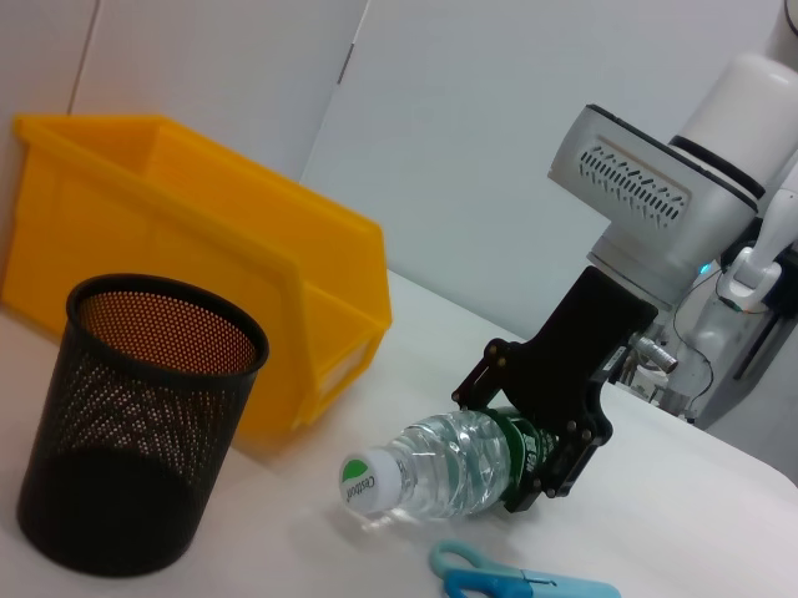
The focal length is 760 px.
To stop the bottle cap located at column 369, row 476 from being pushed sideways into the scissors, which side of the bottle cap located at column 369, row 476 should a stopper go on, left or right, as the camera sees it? right
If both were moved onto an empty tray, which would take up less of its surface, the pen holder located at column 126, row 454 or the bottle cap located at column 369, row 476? the bottle cap
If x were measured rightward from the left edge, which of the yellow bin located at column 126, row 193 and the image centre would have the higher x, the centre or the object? the centre
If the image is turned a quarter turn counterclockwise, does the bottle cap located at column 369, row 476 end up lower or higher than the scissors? lower
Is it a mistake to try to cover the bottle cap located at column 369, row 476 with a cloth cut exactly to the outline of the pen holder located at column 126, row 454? no
